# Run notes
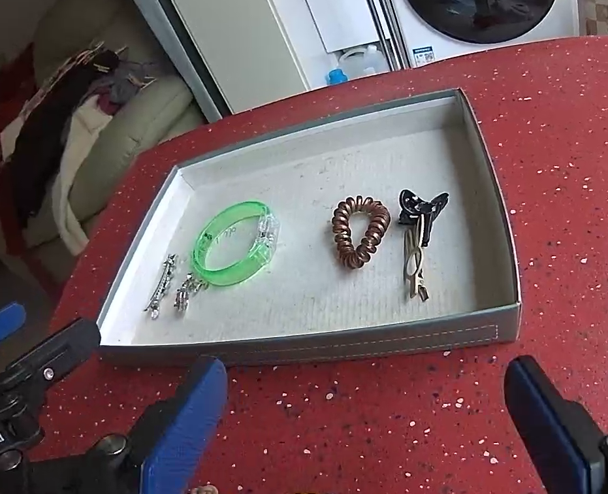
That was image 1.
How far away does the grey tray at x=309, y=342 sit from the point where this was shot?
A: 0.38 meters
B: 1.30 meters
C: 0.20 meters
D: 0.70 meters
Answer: C: 0.20 meters
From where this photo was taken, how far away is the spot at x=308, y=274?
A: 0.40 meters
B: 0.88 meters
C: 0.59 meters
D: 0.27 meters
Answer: D: 0.27 meters
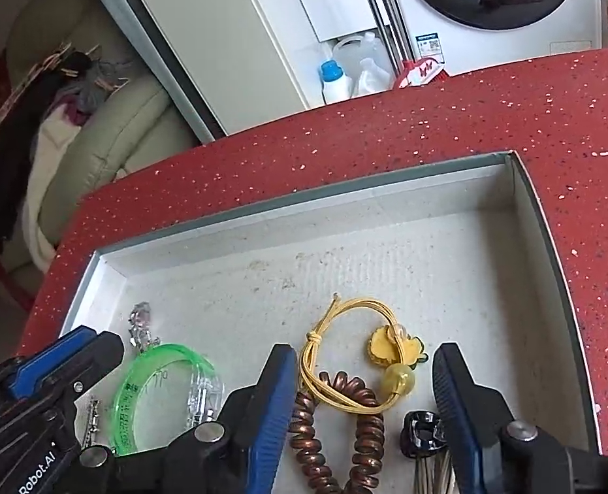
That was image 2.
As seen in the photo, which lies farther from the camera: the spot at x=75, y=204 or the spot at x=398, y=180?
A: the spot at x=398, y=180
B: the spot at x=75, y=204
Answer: B: the spot at x=75, y=204
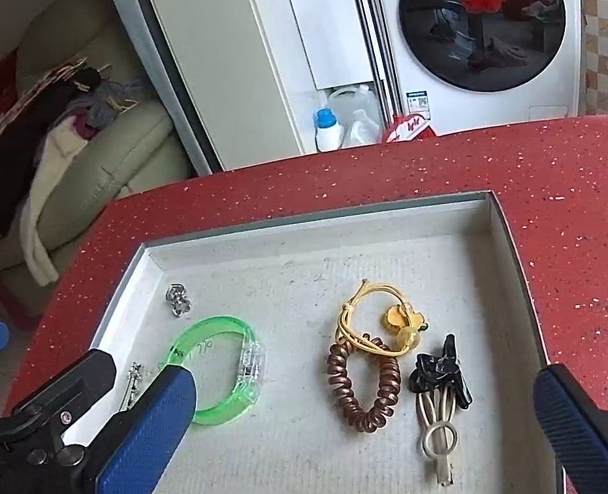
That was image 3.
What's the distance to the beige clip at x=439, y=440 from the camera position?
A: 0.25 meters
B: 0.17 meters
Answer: B: 0.17 meters
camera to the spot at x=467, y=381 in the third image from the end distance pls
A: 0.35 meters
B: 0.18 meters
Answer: B: 0.18 meters
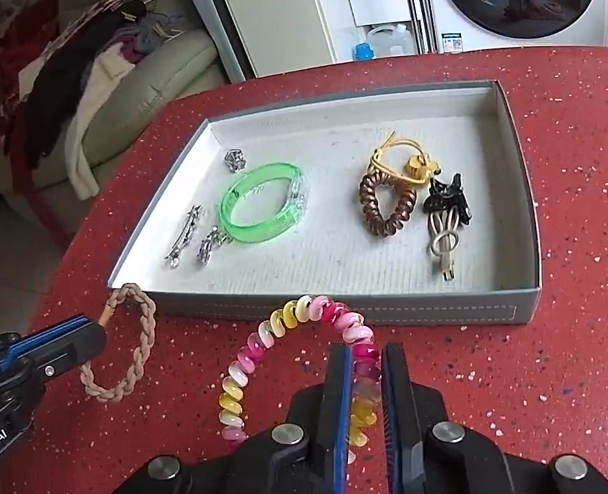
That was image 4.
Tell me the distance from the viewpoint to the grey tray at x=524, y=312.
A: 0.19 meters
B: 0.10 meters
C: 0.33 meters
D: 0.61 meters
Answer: A: 0.19 meters
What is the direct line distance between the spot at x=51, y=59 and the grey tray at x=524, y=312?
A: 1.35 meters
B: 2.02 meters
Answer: A: 1.35 meters
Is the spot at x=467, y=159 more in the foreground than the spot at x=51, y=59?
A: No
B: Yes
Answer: B: Yes
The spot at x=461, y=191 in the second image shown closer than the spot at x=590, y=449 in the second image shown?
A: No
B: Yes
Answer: A: No
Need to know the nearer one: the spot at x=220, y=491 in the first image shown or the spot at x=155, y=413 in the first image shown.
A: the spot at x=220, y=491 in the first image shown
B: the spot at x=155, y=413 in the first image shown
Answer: B: the spot at x=155, y=413 in the first image shown
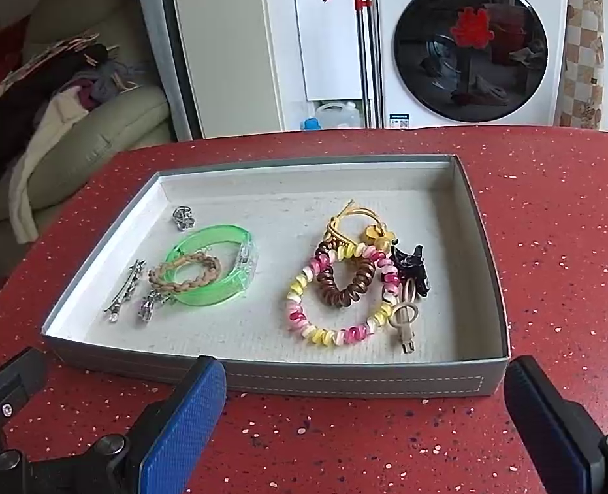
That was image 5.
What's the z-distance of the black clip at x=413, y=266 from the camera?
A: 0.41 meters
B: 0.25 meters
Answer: B: 0.25 meters
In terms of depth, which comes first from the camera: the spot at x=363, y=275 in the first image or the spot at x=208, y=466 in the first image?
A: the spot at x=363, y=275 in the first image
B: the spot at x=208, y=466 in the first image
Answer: B: the spot at x=208, y=466 in the first image
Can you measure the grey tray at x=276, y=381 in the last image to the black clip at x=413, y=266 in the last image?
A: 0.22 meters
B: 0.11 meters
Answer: B: 0.11 meters
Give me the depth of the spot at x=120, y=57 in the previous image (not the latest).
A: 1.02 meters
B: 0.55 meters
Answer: A: 1.02 meters
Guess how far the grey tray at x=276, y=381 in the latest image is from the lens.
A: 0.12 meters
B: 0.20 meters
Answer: B: 0.20 meters
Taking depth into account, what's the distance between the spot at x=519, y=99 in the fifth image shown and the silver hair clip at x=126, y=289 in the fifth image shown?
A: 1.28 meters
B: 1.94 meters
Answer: A: 1.28 meters
